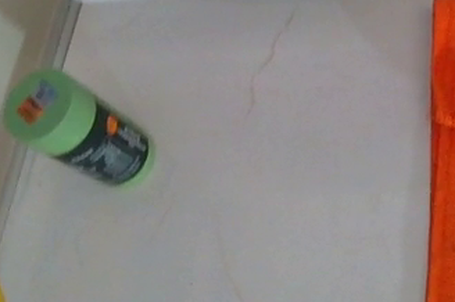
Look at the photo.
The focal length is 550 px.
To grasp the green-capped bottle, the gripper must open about 4.5 cm.
